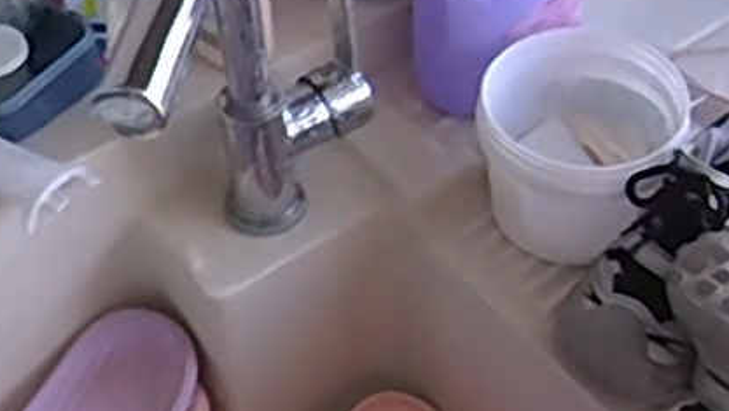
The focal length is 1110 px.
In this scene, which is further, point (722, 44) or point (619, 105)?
point (722, 44)

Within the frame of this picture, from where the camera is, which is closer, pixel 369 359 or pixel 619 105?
pixel 619 105

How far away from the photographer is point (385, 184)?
2.385ft

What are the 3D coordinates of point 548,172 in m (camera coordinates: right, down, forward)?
(0.105, -0.019, 0.631)

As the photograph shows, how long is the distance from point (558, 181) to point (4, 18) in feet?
1.110

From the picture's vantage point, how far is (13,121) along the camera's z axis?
0.681 meters

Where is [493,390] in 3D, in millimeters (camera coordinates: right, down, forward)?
(85, 122, 729)

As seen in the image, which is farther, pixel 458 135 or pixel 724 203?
pixel 458 135

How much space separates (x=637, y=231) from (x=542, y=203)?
0.057 meters

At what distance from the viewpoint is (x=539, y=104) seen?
2.488 ft

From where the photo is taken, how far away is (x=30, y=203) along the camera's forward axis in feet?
2.138

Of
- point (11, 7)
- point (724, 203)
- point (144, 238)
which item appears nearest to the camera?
point (724, 203)

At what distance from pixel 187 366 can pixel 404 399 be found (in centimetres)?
15.8

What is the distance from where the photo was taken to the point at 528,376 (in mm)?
687

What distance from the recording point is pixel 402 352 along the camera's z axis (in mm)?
801

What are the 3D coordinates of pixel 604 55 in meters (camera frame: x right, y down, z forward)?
(0.155, -0.098, 0.708)

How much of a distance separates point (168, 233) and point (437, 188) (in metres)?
0.174

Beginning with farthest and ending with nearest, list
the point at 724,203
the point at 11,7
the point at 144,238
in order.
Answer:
the point at 144,238 > the point at 11,7 > the point at 724,203

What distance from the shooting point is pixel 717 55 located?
2.621 feet

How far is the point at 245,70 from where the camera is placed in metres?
0.623

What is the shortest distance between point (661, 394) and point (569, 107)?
233mm

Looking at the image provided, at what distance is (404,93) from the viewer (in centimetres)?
77.9

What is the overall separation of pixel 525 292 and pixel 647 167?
0.121 meters
